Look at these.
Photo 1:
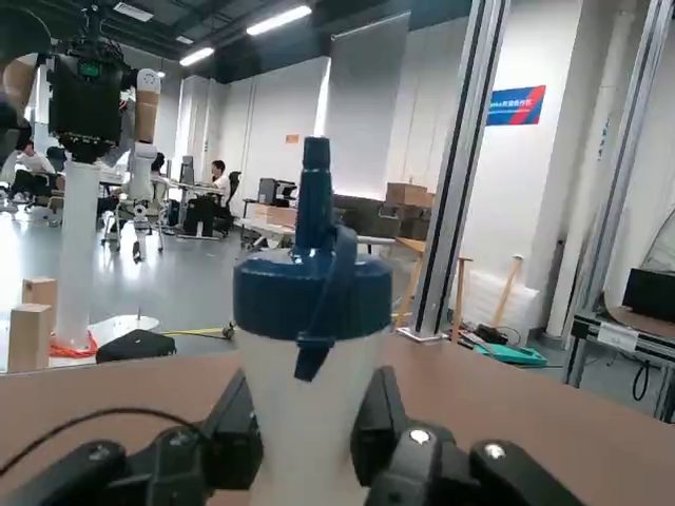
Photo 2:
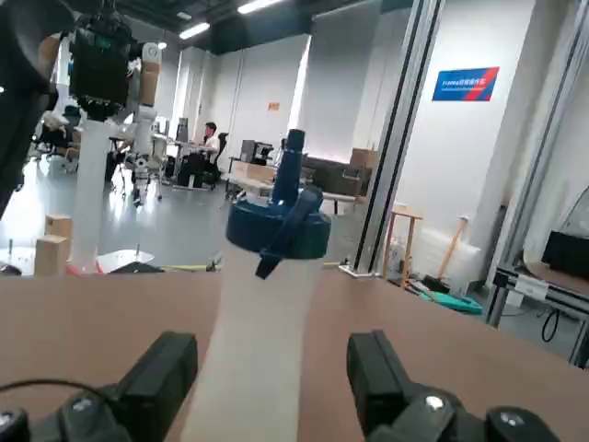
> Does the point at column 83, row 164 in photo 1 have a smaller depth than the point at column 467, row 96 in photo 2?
Yep.
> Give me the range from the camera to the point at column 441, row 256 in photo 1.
2.0 ft.
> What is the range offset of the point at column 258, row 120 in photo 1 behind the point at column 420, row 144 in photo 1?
5.6 ft.
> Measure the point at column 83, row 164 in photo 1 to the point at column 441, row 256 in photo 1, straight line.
5.3 ft.
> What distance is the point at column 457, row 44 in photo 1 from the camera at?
14.3 ft.
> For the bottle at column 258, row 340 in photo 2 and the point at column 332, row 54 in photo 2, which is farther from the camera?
The point at column 332, row 54 in photo 2.
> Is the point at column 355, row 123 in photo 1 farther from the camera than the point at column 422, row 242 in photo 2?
Yep.
